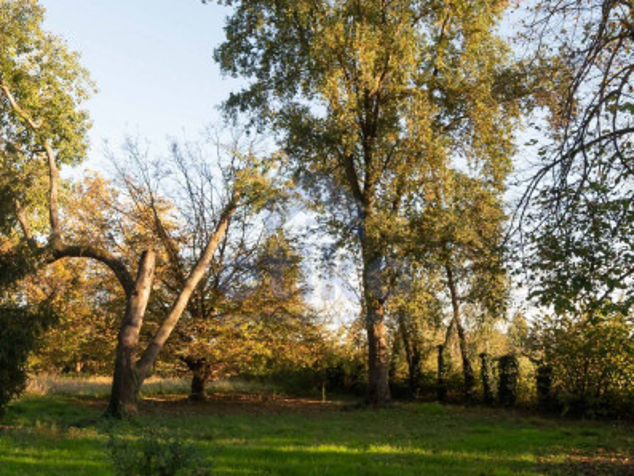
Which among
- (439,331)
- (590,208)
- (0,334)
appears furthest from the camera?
(439,331)

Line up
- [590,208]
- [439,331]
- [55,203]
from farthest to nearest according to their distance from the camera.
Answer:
1. [439,331]
2. [55,203]
3. [590,208]

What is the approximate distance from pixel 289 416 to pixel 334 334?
19.0 feet

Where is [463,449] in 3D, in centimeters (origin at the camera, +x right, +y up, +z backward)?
(286, -412, -1118)

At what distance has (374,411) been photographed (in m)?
19.0

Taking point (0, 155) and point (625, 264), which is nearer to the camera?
point (625, 264)

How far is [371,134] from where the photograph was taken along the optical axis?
1992cm

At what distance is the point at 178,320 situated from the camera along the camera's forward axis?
19.9 meters

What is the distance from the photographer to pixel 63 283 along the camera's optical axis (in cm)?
2446

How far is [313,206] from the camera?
20.9 m

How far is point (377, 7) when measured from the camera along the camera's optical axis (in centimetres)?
1921

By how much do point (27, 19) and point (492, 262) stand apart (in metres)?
17.5

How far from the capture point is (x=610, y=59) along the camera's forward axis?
349 inches

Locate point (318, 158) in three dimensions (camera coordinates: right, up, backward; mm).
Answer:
(55, 2694, -19740)

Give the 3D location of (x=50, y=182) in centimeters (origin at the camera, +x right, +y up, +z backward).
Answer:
(-889, 184, -1925)

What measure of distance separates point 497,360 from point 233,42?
14.8 metres

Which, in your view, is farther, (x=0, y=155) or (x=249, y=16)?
(x=249, y=16)

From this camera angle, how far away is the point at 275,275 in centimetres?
2217

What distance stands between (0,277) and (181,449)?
32.1 ft

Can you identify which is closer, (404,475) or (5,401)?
(404,475)

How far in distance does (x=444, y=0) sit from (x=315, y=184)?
292 inches

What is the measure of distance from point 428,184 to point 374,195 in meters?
2.11

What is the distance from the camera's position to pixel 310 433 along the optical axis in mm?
13233
